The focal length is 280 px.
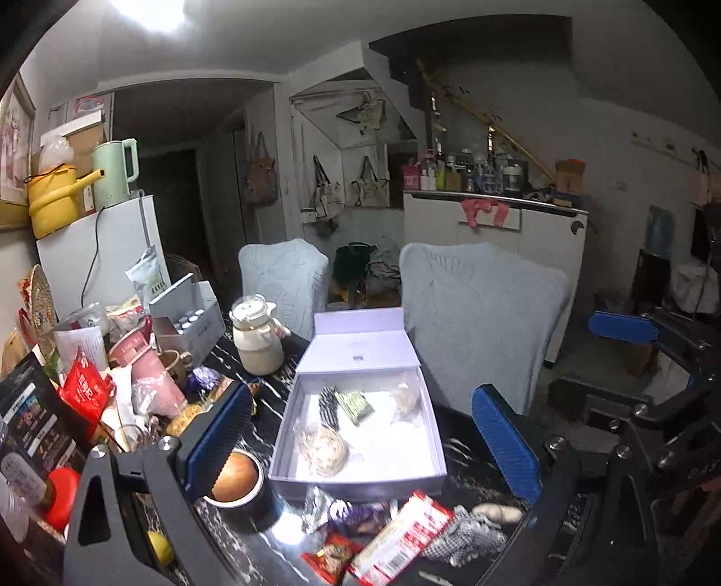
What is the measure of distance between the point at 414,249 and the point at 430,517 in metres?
0.607

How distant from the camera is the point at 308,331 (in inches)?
27.96

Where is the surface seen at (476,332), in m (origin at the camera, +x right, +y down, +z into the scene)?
(0.283, 0.067, 0.629)

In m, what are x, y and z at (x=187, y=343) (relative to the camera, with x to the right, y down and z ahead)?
(-0.398, 0.090, 0.546)

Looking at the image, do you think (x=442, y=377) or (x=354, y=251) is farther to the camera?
(x=354, y=251)

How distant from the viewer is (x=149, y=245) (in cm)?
77.5

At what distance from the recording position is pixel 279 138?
170.3 cm

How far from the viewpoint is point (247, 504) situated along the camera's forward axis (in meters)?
0.262

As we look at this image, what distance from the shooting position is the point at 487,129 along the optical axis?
1.482m

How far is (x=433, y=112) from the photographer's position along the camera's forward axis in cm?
163.8

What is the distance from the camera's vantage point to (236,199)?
2.863m

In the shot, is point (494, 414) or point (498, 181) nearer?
point (494, 414)

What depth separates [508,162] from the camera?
4.645 feet

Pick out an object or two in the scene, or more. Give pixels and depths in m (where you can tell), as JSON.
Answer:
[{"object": "clear bag", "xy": [322, 446]}, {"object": "checked plush toy", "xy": [469, 532]}, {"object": "open lavender box", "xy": [289, 433], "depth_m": 0.385}, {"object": "clear pouch", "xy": [403, 397]}, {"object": "red wrapper", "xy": [401, 541], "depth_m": 0.221}, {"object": "checked scrunchie", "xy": [330, 406], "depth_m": 0.445}]

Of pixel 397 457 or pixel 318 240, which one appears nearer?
pixel 397 457

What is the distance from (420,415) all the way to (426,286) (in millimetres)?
361

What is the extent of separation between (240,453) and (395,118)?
296.6 centimetres

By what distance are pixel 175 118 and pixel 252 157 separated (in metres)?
1.021
